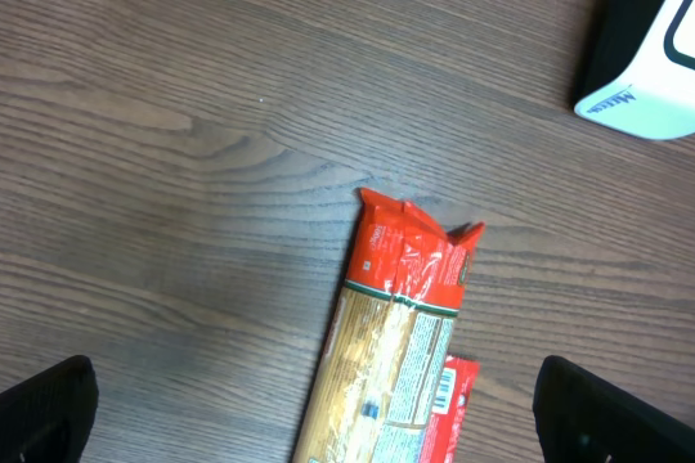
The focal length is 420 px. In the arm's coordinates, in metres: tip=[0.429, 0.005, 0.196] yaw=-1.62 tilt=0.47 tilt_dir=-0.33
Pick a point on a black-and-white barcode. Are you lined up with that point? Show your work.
Black-and-white barcode: at (440, 409)
Spot straight below the gripper: (267, 279)
Error right in the picture ≈ 0.123 m
Error up in the picture ≈ -0.092 m
Picture right, in the arm's axes = (cos(yaw), sin(yaw)) = (cos(-1.62), sin(-1.62)) = (-0.049, -0.999)
Picture up, in the arm's axes = (-sin(yaw), cos(yaw)) = (0.999, -0.049)
Move = error right · picture right + error up · picture up = 0.123 · (-0.049, -0.999) + (-0.092) · (0.999, -0.049) = (-0.098, -0.118) m
Goal = tip + move = (0.429, 0.005) + (-0.098, -0.118) = (0.331, -0.113) m
Distance to move = √((-0.098)² + (-0.118)²) = 0.153 m
Lined up (within 0.02 m)? 0.153 ≥ 0.02, so no
